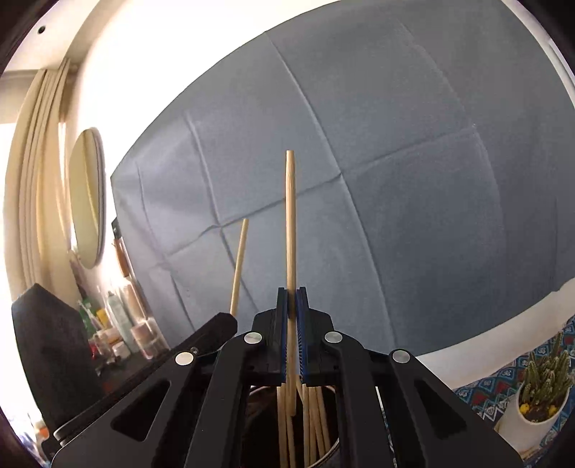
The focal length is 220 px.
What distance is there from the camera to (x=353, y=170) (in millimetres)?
265

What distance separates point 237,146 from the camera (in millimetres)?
321

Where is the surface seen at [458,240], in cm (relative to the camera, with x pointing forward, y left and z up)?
(22.6, -22.5, -0.1)

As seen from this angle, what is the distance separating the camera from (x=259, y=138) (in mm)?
305

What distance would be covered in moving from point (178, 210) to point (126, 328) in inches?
20.30

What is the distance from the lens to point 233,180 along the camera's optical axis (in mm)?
333

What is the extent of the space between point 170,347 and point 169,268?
0.274 m

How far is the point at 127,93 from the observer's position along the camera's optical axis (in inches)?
16.39

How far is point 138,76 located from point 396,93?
0.649 metres

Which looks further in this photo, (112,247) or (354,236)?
(112,247)

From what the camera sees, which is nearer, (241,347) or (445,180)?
(241,347)

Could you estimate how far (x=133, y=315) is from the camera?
0.533 metres

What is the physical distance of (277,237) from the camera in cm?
32.1

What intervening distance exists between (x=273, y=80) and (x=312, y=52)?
0.079 meters

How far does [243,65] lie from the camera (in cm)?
28.7

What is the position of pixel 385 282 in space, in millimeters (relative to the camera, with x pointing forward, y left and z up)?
(275, -134, -57)

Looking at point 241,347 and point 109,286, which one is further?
point 109,286
